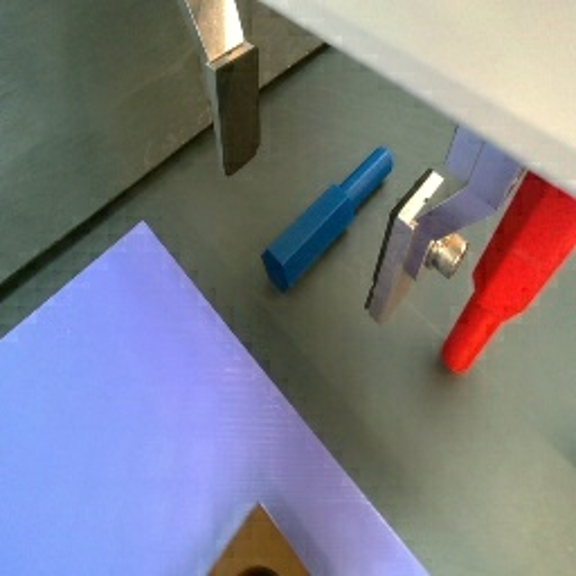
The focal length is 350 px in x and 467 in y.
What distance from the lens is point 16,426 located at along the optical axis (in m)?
0.11

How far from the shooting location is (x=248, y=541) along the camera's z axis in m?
0.09

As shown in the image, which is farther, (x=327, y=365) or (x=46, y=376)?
(x=327, y=365)

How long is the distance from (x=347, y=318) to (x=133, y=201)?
5.90 inches

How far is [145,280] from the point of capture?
0.14 metres

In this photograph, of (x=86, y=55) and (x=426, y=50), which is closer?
(x=426, y=50)

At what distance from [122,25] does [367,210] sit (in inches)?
6.98

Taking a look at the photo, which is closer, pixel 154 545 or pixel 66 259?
pixel 154 545

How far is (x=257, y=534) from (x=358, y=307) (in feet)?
0.40

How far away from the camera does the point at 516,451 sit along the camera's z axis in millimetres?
162

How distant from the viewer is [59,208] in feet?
0.68

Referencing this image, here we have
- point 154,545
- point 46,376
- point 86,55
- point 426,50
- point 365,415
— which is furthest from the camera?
point 86,55

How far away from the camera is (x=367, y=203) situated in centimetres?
23.0

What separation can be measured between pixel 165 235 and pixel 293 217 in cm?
8.1

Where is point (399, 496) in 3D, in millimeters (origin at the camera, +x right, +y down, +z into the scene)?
(52, 68, 154)

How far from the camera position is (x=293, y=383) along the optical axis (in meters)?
0.18

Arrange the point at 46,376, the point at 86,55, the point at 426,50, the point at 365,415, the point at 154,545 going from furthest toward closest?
the point at 86,55 > the point at 365,415 > the point at 46,376 > the point at 154,545 > the point at 426,50

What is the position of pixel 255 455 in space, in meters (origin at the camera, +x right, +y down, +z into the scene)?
(-0.008, 0.039, 0.109)

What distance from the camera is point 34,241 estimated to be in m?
0.20

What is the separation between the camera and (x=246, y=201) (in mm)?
232

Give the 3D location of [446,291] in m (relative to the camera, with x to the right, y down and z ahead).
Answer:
(0.094, 0.000, 0.200)

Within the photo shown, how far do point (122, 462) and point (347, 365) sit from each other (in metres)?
0.11

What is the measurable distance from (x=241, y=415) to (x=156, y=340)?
0.125 feet
